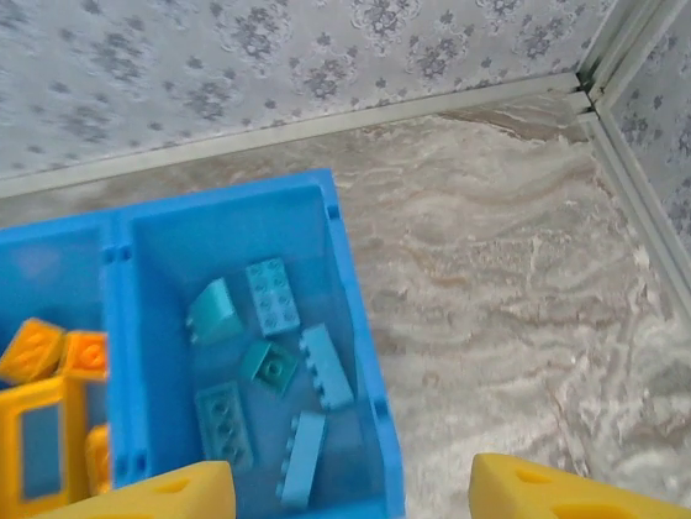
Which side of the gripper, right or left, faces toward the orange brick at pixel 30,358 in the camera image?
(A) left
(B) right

A

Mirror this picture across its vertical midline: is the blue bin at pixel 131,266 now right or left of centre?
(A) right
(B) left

A

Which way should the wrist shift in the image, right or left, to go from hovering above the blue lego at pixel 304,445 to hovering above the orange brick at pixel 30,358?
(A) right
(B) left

B

